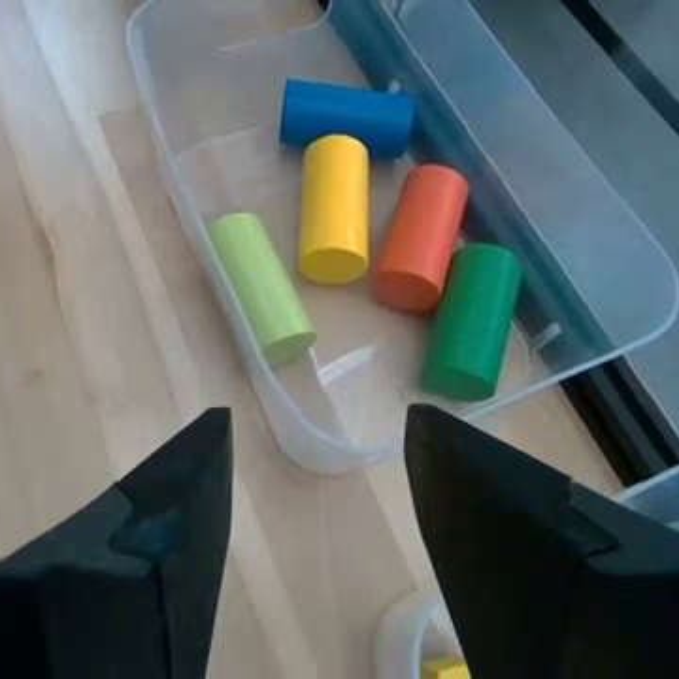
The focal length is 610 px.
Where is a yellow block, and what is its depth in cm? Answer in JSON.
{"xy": [334, 229], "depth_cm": 26.1}
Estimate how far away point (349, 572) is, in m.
0.235
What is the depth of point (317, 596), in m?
0.231
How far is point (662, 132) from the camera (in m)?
1.547
